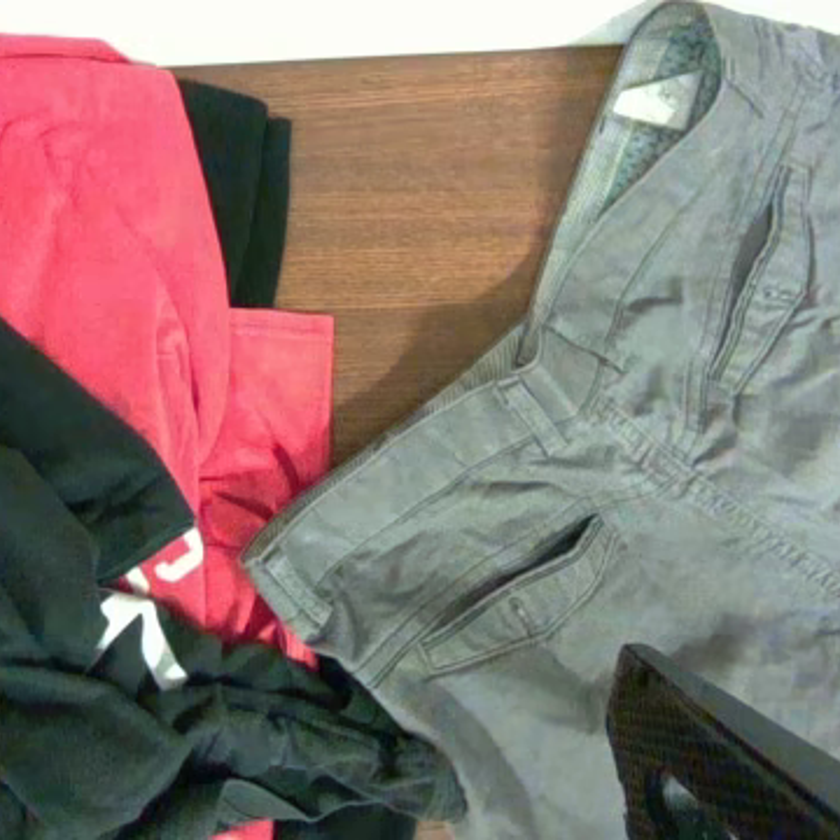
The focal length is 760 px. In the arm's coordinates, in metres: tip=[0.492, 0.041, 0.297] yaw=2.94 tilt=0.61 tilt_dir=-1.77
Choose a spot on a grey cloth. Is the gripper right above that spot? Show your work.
Grey cloth: pixel (722, 477)
Spot straight below the gripper: (302, 578)
Gap right in the picture: about 0.226 m
Gap up in the picture: about 0.053 m
Picture right, in the arm's axes = (cos(yaw), sin(yaw)) = (cos(2.94), sin(2.94)) = (-0.980, 0.200)
Picture up, in the arm's axes = (-sin(yaw), cos(yaw)) = (-0.200, -0.980)
Move = gap right * picture right + gap up * picture up = 0.226 * (-0.980, 0.200) + 0.053 * (-0.200, -0.980) = (-0.232, -0.007) m
Goal = tip + move = (0.492, 0.041) + (-0.232, -0.007) = (0.260, 0.034) m
Length of the move = sqrt((-0.232)^2 + (-0.007)^2) = 0.232 m
Lined up (within 0.02 m)? 0.232 >= 0.02, so no
